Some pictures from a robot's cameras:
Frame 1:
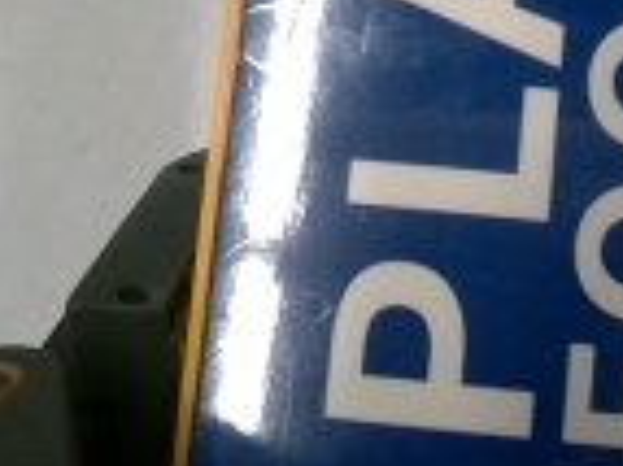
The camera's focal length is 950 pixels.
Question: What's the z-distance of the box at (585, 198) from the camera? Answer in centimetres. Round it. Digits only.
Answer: 7

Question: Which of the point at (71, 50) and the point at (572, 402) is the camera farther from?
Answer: point at (71, 50)

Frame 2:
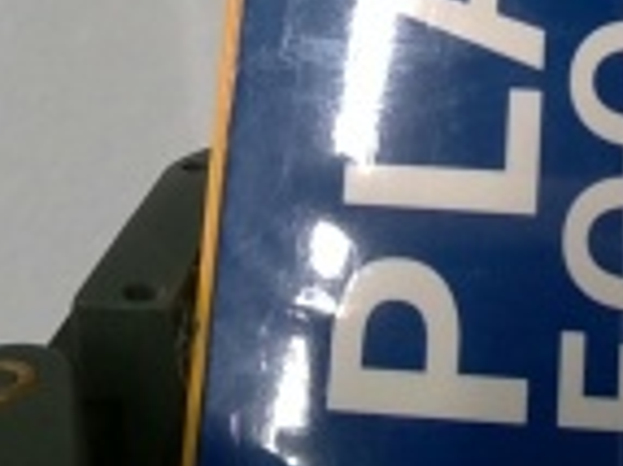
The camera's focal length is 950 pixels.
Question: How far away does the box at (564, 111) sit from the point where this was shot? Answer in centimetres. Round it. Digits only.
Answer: 8

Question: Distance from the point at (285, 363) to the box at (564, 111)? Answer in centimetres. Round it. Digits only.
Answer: 3

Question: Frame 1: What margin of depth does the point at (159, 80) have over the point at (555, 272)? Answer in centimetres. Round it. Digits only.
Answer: 9

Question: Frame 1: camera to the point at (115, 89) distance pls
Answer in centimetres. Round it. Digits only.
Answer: 16

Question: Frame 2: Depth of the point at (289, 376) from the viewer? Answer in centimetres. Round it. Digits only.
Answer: 8

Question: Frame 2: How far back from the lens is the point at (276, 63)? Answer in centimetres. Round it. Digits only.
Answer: 8

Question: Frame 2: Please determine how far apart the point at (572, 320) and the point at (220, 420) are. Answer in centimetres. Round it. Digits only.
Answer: 3

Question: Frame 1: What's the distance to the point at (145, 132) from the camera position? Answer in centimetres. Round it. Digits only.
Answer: 16

